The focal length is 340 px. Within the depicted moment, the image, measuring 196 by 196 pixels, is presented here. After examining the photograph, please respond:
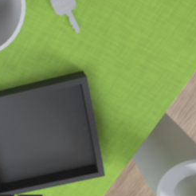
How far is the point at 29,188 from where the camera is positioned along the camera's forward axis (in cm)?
43.1

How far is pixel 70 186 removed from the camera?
470 mm

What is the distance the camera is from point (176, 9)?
0.410 meters

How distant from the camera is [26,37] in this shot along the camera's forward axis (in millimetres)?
381

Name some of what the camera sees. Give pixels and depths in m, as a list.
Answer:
- tray (37, 135): 0.427 m
- key (64, 5): 0.375 m
